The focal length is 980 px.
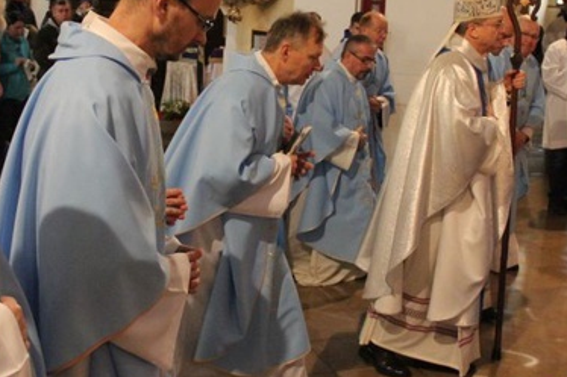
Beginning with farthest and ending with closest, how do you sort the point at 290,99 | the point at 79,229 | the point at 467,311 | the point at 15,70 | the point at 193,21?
the point at 15,70 > the point at 290,99 > the point at 467,311 > the point at 193,21 > the point at 79,229

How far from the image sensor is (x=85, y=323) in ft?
6.92

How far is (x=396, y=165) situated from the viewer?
184 inches

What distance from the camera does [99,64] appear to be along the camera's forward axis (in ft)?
7.53

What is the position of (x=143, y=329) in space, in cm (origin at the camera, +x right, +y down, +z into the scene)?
(-31, 31, 220)

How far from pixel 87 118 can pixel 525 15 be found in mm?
6107

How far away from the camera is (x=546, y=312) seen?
19.0ft

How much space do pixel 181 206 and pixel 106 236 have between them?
0.55 metres

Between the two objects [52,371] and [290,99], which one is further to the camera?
[290,99]

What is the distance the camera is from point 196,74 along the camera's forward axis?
12.1m

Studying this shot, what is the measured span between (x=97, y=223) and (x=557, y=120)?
285 inches

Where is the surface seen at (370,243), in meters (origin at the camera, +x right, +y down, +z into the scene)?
(0.49, 0.31, 5.61)

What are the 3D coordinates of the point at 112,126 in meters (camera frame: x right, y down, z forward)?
(-0.39, -0.14, 2.21)

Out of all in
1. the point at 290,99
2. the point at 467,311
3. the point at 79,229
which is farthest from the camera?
the point at 290,99

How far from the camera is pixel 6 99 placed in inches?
358

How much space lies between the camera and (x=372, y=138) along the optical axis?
23.0ft

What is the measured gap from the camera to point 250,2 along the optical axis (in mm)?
8904

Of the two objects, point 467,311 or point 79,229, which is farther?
point 467,311

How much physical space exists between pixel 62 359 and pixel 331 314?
372 cm

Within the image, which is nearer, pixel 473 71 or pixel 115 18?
pixel 115 18

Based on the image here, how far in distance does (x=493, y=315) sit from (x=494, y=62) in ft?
7.25

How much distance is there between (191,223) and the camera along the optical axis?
3599 mm

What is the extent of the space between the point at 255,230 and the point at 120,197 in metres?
1.74
